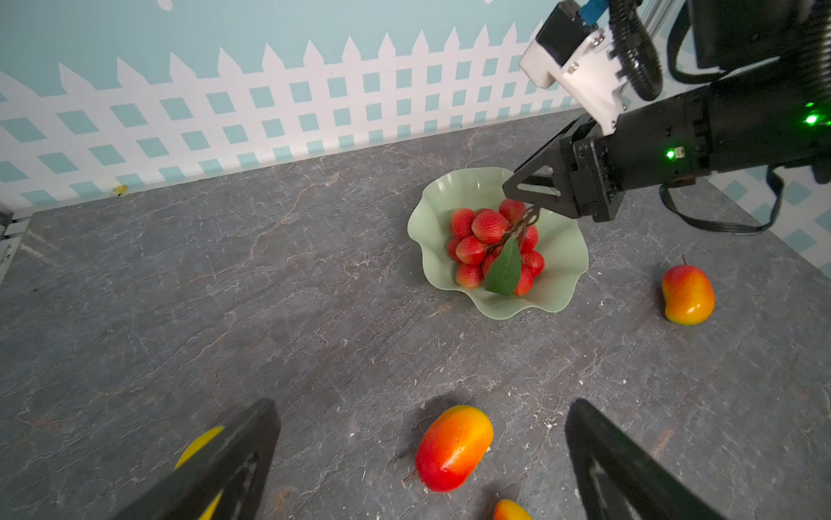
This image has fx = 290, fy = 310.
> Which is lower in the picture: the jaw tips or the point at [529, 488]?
In the picture, the point at [529, 488] appears lower than the jaw tips.
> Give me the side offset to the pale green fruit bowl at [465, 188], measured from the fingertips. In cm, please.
Estimate: 7.3 cm right.
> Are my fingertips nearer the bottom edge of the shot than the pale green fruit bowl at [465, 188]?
Yes.
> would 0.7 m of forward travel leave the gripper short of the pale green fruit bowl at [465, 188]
No
